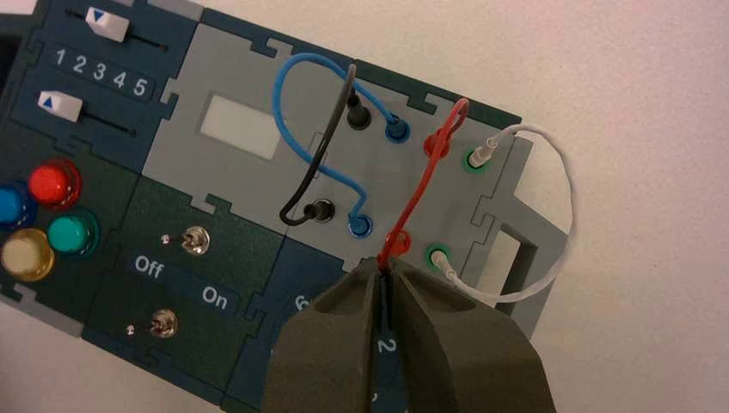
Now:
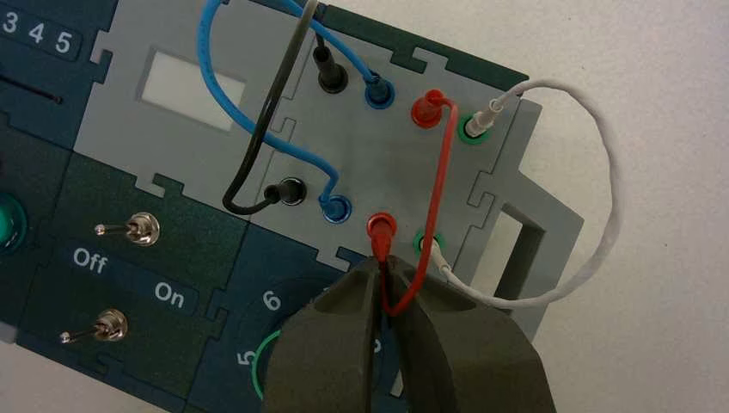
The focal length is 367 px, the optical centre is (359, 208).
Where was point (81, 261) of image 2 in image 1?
[141, 267]
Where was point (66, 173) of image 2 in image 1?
[134, 192]
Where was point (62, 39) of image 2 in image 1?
[139, 84]
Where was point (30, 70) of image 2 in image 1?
[112, 109]
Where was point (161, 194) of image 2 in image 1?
[211, 211]
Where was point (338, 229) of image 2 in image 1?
[361, 243]
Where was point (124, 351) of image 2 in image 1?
[173, 346]
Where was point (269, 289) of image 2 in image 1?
[300, 294]
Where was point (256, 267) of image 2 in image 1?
[290, 274]
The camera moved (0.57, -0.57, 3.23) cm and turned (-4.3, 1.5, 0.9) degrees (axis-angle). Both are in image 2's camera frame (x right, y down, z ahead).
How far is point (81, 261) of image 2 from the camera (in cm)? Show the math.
Match in image 1: (141, 267)
Lens distortion: small
Corrected for the turn = (141, 267) rotated by (4.3, -1.5, -0.9) degrees = (131, 243)
Disparity in x = 131 - 81 = 50 px
Pixels from centre = 131 - 359 = -228 px
Depth = (focal length × move right - pixels from centre × move ahead) / disparity = (367 × 0.57 - (-228) × 3.23) / 50 = (209.19 - (-736.44)) / 50 = 945.63 / 50 = 18.9 cm
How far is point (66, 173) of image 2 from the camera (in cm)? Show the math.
Match in image 1: (134, 192)
Lens distortion: small
Corrected for the turn = (134, 192) rotated by (4.3, -1.5, -0.9) degrees = (119, 167)
Disparity in x = 119 - 66 = 53 px
Pixels from centre = 119 - 359 = -240 px
Depth = (focal length × move right - pixels from centre × move ahead) / disparity = (367 × 0.57 - (-240) × 3.23) / 53 = (209.19 - (-775.2)) / 53 = 984.39 / 53 = 18.6 cm
